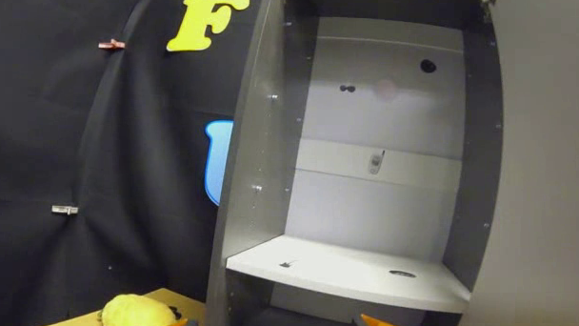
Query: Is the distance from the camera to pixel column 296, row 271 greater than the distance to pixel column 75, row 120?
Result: Nope.
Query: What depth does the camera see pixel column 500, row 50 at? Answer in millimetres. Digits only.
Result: 324
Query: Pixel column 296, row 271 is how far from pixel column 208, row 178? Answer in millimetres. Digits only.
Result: 476
